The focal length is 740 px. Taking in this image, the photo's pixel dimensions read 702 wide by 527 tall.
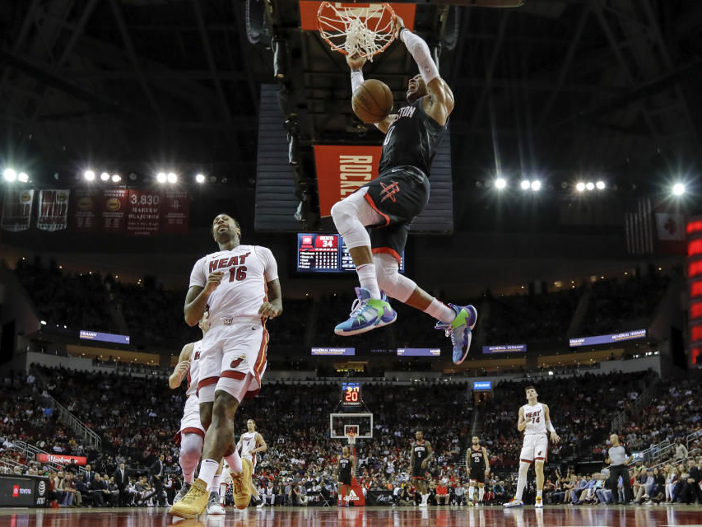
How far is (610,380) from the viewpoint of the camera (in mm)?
42032

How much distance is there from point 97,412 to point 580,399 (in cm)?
2542

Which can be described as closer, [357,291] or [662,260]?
[357,291]

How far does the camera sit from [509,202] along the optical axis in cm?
4365

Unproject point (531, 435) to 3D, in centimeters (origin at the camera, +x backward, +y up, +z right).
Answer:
(-1396, -325, 342)

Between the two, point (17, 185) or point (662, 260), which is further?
point (662, 260)

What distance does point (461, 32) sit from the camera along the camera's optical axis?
86.7ft

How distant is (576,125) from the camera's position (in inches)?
1320

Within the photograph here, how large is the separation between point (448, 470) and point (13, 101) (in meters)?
22.8

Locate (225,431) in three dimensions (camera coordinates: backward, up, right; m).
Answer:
(-6.11, -1.39, -1.03)

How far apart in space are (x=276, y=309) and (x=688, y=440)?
25.9m

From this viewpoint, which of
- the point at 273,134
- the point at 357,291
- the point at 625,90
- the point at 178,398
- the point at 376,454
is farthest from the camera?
the point at 178,398

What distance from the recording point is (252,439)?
16399 mm

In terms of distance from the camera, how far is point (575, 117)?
3121 cm

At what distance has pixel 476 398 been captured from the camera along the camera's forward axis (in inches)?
1799

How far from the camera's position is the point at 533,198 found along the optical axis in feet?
133

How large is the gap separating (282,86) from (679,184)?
79.3ft

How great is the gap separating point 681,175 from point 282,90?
2337 centimetres

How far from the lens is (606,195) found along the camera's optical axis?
35340 millimetres

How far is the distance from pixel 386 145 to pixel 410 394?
39.8 metres

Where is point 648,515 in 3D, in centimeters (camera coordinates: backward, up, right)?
(-776, -266, 314)

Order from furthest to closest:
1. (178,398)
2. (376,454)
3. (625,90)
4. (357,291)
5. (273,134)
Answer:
(178,398) > (376,454) > (625,90) > (273,134) > (357,291)

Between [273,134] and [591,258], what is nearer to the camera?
[273,134]
